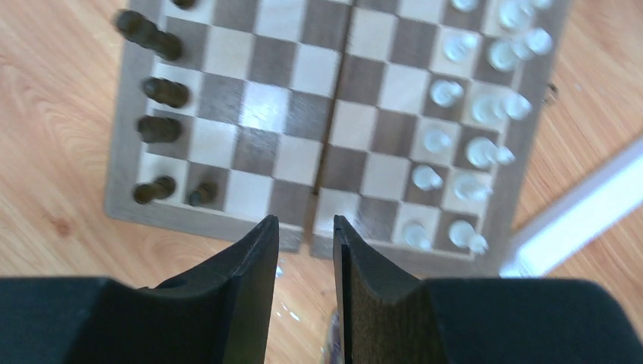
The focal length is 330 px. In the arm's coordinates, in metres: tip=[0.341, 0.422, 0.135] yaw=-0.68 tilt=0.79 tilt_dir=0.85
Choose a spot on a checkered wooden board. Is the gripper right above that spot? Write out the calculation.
Checkered wooden board: pixel (271, 49)
Going straight down, the gripper lands at: (306, 198)
Offset right in the picture: about -0.023 m
Offset up in the picture: about 0.101 m
Picture right, in the arm's axes = (cos(yaw), sin(yaw)) = (cos(-0.68), sin(-0.68)) = (0.778, -0.629)
Picture up, in the arm's axes = (-sin(yaw), cos(yaw)) = (0.629, 0.778)
Move = offset right * picture right + offset up * picture up = -0.023 * (0.778, -0.629) + 0.101 * (0.629, 0.778) = (0.046, 0.093) m
New position = tip + move = (0.341, 0.422) + (0.046, 0.093) = (0.387, 0.515) m
Distance to move = sqrt(0.046^2 + 0.093^2) = 0.104 m
Lined up (within 0.02 m)? 0.104 >= 0.02, so no
